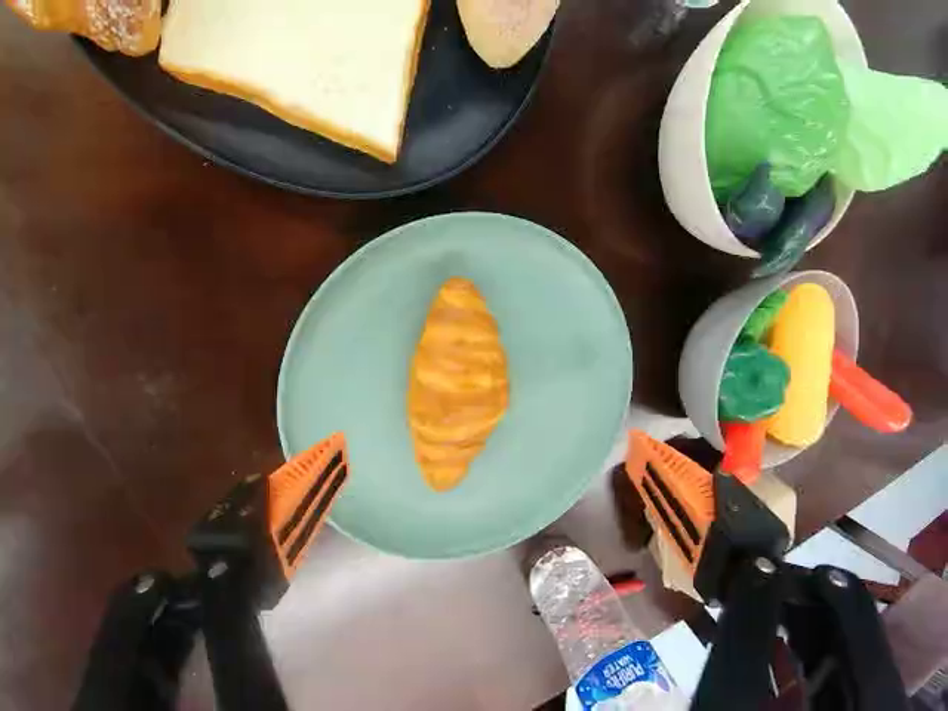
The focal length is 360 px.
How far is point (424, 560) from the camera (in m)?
0.30
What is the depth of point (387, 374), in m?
0.24
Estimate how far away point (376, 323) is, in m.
0.23
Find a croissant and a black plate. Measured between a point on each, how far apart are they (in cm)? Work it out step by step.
Croissant: at (456, 382), depth ≈ 21.7 cm
Black plate: at (334, 177), depth ≈ 20.0 cm
Offset in the image plane ≈ 13.5 cm
Depth offset = 21.7 - 20.0 = 1.7 cm
Distance = √(offset in the image plane² + depth offset²) = √(13.5² + 1.7²) = 13.6 cm
